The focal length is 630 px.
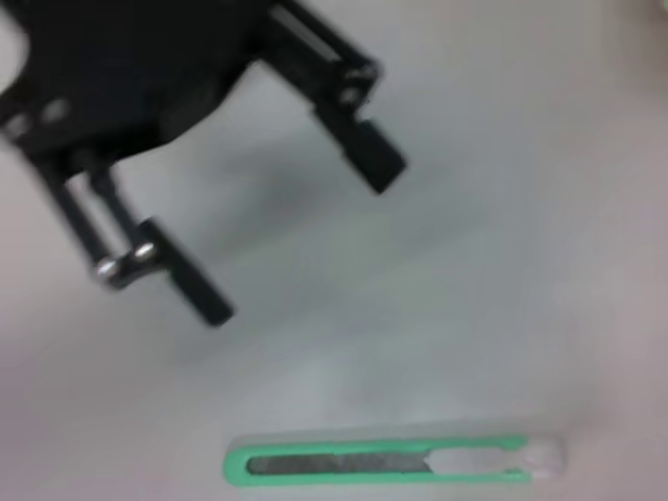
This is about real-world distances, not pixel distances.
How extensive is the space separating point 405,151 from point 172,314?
0.125m

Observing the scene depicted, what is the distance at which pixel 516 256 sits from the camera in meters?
0.257

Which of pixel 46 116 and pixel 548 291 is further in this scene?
pixel 548 291

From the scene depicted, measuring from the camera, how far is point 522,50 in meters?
0.282

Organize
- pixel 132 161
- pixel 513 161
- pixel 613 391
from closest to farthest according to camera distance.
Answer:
1. pixel 613 391
2. pixel 513 161
3. pixel 132 161

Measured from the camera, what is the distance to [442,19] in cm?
29.3

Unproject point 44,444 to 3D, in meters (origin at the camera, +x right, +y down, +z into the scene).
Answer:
(-0.126, 0.082, 0.270)

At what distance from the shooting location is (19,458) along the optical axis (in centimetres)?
27.1

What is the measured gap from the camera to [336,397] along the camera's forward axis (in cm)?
25.4

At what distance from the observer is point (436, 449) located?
235mm

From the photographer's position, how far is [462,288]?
257mm

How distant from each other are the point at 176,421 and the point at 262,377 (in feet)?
0.131

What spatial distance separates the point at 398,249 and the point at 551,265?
6.2 cm

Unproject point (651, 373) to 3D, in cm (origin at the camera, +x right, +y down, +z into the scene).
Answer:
(11.5, 4.5, 23.6)

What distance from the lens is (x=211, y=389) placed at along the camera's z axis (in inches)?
10.41

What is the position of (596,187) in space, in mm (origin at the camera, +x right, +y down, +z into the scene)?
(104, -26, 259)

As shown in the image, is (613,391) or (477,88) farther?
(477,88)

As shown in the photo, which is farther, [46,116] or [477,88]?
[477,88]

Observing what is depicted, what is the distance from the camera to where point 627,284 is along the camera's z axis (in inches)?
9.70

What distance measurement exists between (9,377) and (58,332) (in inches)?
1.12

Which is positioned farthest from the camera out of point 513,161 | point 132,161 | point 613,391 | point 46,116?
point 132,161

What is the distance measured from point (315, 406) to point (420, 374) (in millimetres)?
44

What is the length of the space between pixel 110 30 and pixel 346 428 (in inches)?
6.58
